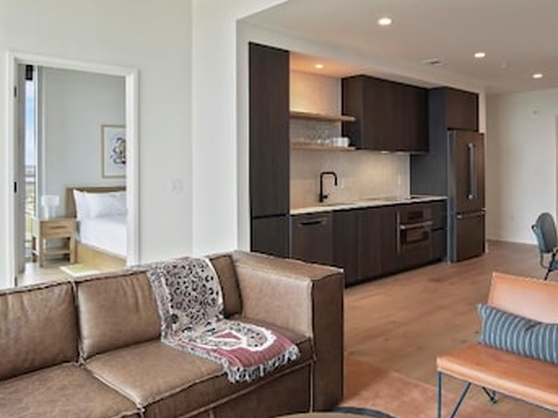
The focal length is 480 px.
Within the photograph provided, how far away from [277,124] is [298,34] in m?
0.93

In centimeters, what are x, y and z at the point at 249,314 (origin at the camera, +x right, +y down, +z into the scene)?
(-17, 61, 287)

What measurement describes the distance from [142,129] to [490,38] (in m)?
3.56

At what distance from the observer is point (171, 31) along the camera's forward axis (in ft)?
14.9

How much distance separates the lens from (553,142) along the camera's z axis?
776 cm

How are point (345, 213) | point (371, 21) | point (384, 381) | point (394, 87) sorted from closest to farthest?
point (384, 381)
point (371, 21)
point (345, 213)
point (394, 87)

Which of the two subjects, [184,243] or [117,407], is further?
[184,243]

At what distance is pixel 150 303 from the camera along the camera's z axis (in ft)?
8.38

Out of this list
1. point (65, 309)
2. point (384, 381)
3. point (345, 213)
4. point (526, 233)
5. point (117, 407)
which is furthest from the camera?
point (526, 233)

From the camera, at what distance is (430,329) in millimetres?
3999

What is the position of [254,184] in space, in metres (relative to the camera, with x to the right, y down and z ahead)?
(-0.22, -0.24, 4.47)

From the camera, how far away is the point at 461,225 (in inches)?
269

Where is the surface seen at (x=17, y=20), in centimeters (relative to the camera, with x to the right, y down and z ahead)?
(-203, -148, 365)

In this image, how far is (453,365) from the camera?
2.29 metres

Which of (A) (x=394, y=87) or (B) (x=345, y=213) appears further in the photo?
(A) (x=394, y=87)

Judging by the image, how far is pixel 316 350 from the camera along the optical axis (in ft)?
8.56

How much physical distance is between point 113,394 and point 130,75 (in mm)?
3139

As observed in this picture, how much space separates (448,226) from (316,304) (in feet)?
15.5

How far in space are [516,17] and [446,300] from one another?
2759 millimetres

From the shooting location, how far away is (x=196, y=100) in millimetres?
4691

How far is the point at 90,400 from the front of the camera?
74.5 inches

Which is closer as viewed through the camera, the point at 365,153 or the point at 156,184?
the point at 156,184

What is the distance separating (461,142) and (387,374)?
4.62 meters
